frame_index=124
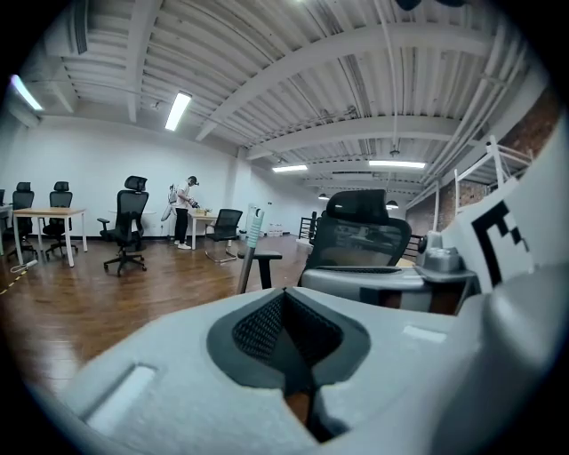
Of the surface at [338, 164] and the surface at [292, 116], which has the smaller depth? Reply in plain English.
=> The surface at [292, 116] is nearer.
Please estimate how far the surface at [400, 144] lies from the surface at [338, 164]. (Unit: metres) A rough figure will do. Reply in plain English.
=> Close to 2.0 m.
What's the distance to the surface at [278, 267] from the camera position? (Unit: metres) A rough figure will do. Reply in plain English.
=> I'd say 2.5 m.
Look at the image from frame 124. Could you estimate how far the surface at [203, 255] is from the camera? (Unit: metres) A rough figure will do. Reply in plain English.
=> 2.3 m or so.
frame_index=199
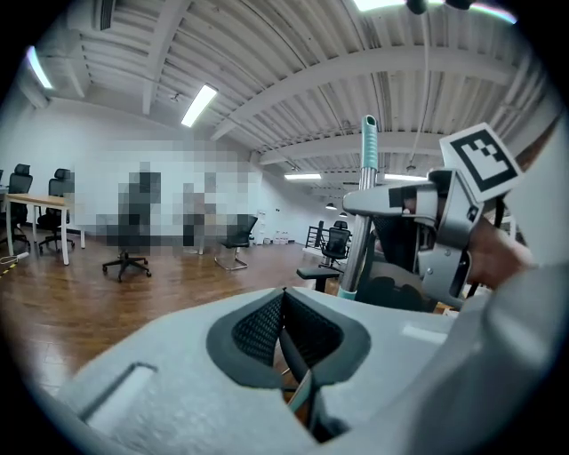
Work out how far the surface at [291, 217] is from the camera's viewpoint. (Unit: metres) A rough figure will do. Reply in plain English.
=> The depth is 5.9 m.
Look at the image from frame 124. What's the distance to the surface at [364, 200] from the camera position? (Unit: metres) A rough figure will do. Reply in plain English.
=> It's roughly 0.5 m from the lens.
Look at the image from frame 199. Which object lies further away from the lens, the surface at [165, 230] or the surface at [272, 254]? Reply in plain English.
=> The surface at [272, 254] is deeper.
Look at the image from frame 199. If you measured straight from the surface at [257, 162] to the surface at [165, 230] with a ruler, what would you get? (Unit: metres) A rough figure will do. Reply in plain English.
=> The distance is about 3.1 m.
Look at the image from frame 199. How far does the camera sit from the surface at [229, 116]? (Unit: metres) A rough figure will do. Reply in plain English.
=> 2.2 m from the camera.
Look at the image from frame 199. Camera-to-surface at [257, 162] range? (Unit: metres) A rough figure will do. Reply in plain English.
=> 3.9 m or so.
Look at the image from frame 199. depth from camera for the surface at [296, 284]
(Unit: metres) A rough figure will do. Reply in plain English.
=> I'd say 2.1 m.
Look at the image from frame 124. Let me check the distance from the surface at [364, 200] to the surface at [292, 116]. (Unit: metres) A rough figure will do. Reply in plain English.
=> The distance is about 2.6 m.
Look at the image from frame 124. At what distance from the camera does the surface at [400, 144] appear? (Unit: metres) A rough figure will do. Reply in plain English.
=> 2.2 m, roughly.
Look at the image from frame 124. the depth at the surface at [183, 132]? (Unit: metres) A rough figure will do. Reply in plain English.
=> It's 2.5 m away.
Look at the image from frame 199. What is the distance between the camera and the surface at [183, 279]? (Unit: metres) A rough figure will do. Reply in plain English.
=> It's 1.4 m away.
